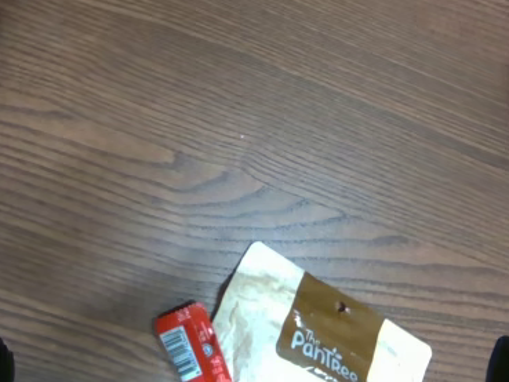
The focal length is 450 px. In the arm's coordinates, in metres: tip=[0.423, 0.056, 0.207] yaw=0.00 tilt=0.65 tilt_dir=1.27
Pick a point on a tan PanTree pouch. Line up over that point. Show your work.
Tan PanTree pouch: pixel (327, 366)
Spot straight below the gripper: (170, 302)
Error right in the picture ≈ 0.101 m
Error up in the picture ≈ -0.039 m
Picture right, in the arm's axes = (cos(yaw), sin(yaw)) = (cos(0.00), sin(0.00)) = (1.000, 0.000)
Picture up, in the arm's axes = (-sin(yaw), cos(yaw)) = (0.000, 1.000)
Move = error right × picture right + error up × picture up = 0.101 × (1.000, 0.000) + (-0.039) × (0.000, 1.000) = (0.101, -0.039) m
Goal = tip + move = (0.423, 0.056) + (0.101, -0.039) = (0.524, 0.017) m
Length of the move = √(0.101² + (-0.039)²) = 0.108 m
Already lined up (within 0.02 m)? 0.108 ≥ 0.02, so no
